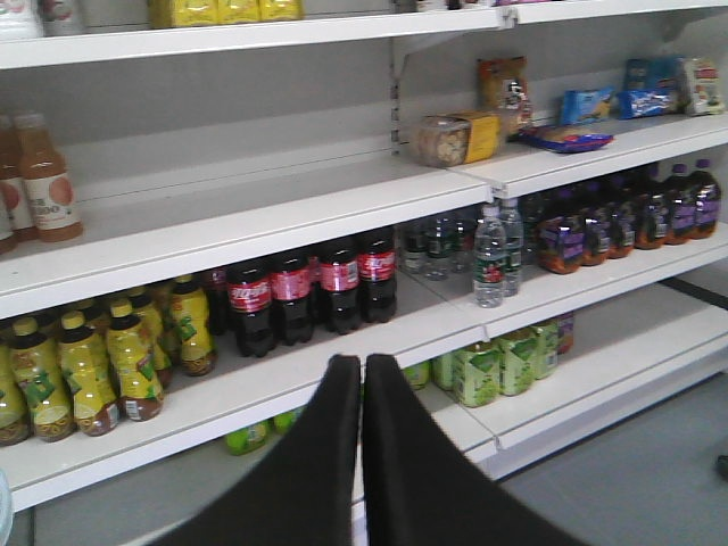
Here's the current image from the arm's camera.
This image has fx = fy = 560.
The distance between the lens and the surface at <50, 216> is 87.7cm.
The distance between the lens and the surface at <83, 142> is 101.6cm.
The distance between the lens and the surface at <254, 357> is 107.3cm.
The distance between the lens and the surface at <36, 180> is 85.2cm.
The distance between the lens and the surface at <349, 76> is 120.0cm.
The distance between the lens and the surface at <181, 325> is 98.7cm.
